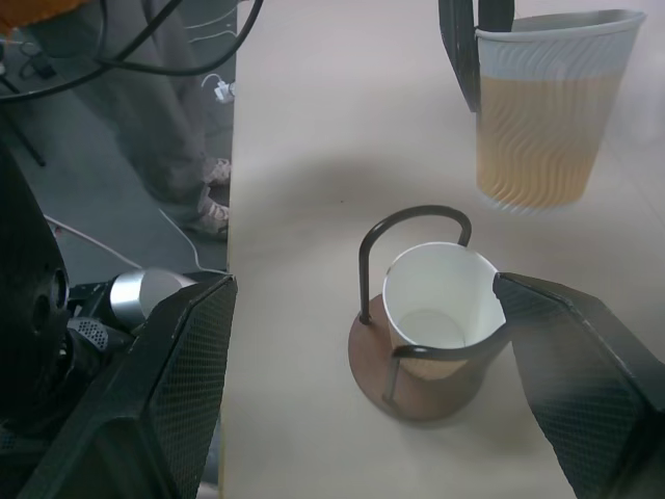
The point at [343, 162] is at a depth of 43.2 cm.
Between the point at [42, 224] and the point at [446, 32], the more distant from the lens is the point at [42, 224].
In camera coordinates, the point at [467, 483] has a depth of 26.3 cm.
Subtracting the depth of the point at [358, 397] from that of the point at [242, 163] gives 14.4 cm.
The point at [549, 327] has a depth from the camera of 7.8 cm.
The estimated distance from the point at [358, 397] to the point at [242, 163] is 27.3 cm.
